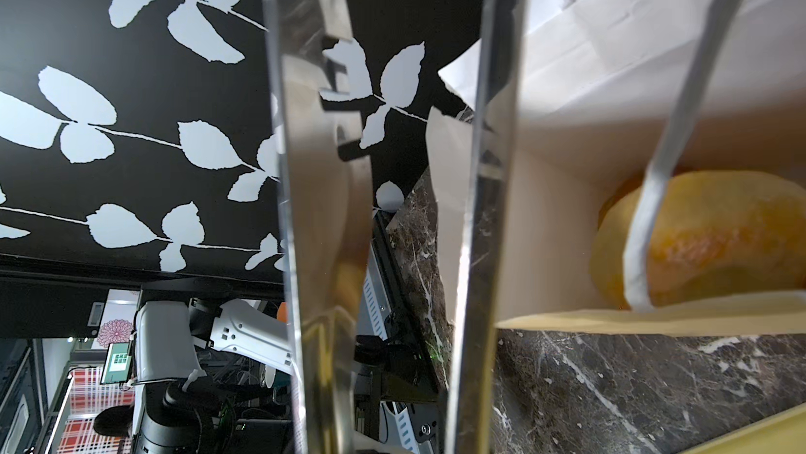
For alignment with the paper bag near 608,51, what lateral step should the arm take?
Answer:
Right by 10.0 centimetres.
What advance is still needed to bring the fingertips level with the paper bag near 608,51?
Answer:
10.2 centimetres.
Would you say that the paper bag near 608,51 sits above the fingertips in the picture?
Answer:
Yes.
